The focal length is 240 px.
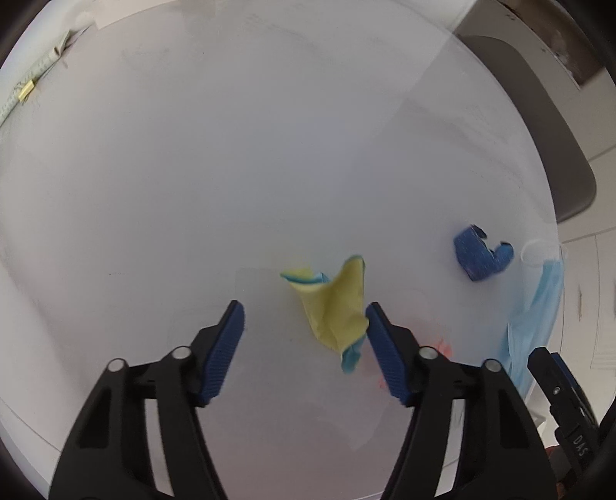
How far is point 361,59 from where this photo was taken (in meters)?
0.18

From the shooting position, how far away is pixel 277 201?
0.14 metres

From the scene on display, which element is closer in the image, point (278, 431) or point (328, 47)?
point (278, 431)

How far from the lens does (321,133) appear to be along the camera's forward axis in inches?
6.14

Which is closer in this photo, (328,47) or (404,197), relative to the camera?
(404,197)

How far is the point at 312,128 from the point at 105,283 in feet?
0.60

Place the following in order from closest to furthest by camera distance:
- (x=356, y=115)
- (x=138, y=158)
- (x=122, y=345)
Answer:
(x=122, y=345) → (x=138, y=158) → (x=356, y=115)

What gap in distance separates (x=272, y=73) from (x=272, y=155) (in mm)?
90

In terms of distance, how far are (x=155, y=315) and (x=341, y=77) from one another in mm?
238

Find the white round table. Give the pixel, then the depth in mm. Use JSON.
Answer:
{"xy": [192, 173], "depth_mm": 139}

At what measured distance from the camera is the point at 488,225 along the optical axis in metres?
0.17

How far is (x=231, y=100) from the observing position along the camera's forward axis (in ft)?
0.50

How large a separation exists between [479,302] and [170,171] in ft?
0.85

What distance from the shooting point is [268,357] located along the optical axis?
128 millimetres

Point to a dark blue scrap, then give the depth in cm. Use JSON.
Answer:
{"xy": [481, 258], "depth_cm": 13.1}

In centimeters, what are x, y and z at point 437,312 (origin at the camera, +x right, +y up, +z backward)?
(9.6, -4.5, -14.7)

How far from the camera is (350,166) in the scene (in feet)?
0.51

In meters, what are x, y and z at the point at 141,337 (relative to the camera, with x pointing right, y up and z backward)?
(-0.104, -0.055, -0.118)

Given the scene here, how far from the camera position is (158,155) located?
0.451ft

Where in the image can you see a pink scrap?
(439,346)
